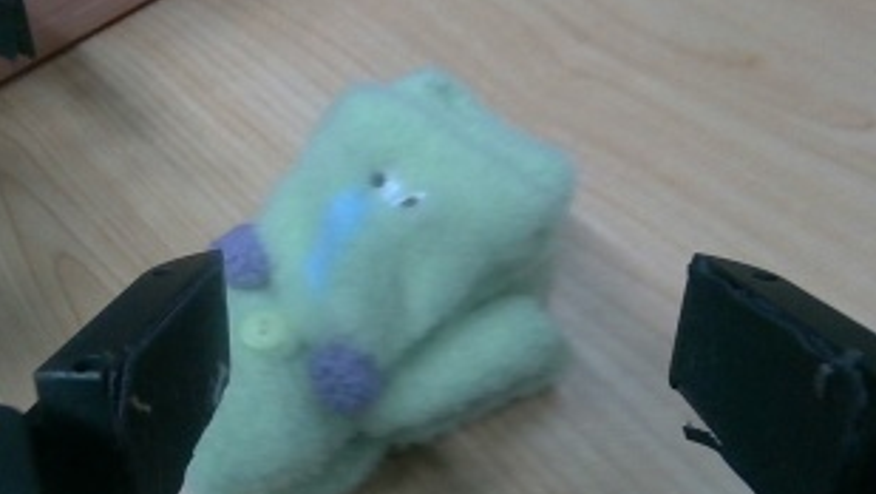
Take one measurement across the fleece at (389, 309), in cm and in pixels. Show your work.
Real size ≈ 10.4 cm
Edges: (369, 471), (419, 71)
Apparent size = √((419 - 369)² + (471 - 71)²) = 403 px
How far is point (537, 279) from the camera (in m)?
0.159
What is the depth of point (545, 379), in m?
0.161
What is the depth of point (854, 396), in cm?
6.3
